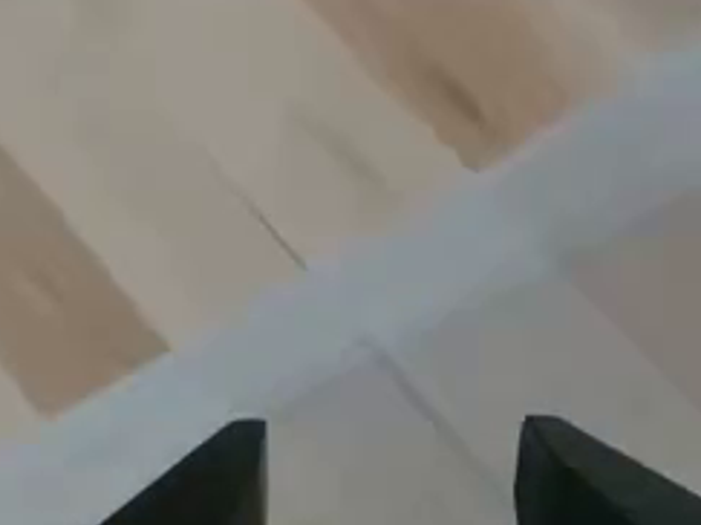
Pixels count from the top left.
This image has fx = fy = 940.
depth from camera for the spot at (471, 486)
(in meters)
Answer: 0.211 m
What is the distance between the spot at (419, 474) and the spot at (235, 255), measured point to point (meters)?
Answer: 0.069 m
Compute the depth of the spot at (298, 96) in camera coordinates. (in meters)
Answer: 0.222 m
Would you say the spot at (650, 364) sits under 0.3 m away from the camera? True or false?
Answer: True
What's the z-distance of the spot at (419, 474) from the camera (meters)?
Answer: 0.216 m
